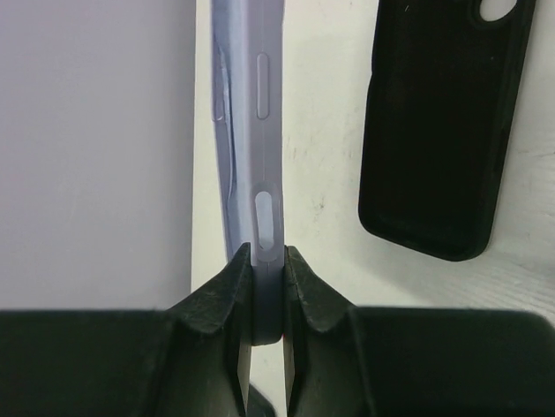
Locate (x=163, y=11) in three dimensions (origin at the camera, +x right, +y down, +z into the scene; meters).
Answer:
(-0.161, -0.278, 0.486)

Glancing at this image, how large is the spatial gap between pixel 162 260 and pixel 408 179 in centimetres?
45.8

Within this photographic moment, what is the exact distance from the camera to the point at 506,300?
0.153 m

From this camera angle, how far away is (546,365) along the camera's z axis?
1.22 inches

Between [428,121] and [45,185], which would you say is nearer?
[428,121]

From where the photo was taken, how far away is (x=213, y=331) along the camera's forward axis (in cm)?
4.4

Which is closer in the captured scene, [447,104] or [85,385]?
[85,385]

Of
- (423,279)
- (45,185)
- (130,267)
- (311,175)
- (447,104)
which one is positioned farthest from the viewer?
(130,267)

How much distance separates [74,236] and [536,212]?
1.700 feet

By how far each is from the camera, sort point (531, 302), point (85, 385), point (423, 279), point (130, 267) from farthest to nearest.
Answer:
point (130, 267), point (423, 279), point (531, 302), point (85, 385)

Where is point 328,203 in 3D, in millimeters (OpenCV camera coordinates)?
(37, -4, 253)

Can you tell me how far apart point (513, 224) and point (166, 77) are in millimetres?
487

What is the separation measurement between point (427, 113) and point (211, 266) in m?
0.353

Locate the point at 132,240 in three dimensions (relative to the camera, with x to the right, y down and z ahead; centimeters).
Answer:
(-22.0, 4.9, 52.5)

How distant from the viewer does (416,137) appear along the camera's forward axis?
0.182m

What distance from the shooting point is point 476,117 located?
156 mm

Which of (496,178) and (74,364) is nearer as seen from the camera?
(74,364)

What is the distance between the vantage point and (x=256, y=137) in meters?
0.103

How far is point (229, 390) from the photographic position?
65 mm

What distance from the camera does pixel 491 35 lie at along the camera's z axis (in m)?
0.149

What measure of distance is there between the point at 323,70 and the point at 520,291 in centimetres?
18.4

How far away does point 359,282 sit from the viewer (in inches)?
9.07

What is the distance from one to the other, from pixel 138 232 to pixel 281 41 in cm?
48.6
